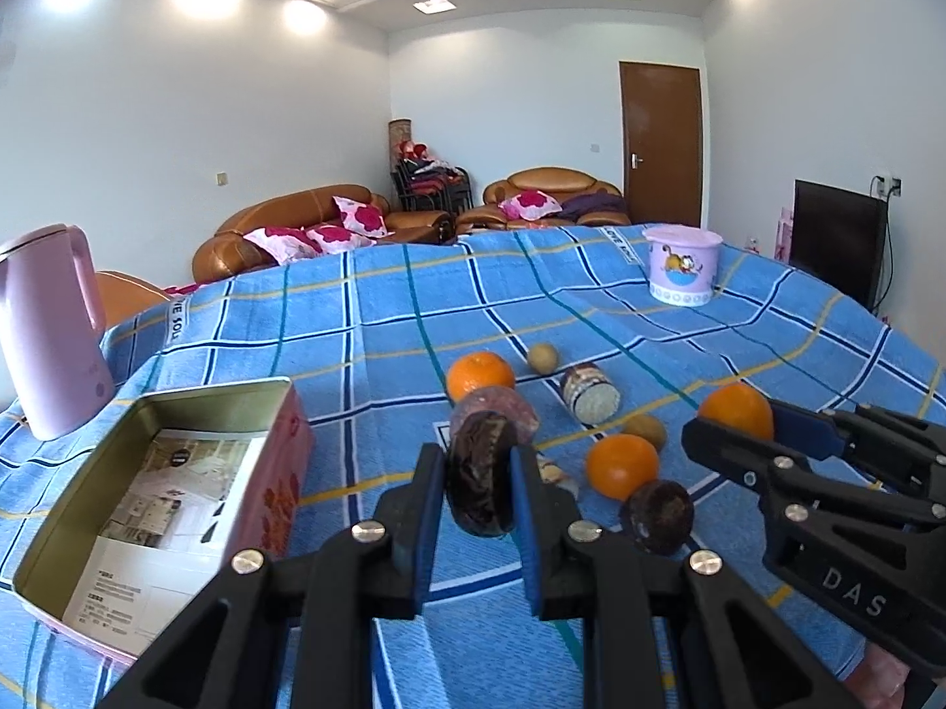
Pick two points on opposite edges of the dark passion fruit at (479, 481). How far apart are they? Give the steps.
Physical size ≈ 3.9 cm
Endpoints: (477, 535), (484, 410)
Size in the image = sqrt((484 - 477)^2 + (535 - 410)^2) = 125 px
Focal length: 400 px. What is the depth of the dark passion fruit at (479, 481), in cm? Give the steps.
Depth = focal length * physical size / size in the image = 400 * 3.9 / 125 = 12.5 cm
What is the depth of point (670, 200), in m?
3.656
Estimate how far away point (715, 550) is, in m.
0.153
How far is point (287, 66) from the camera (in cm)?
238.5
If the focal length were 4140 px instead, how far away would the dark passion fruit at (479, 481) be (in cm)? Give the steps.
Depth = focal length * physical size / size in the image = 4140 * 3.9 / 125 = 129.2 cm
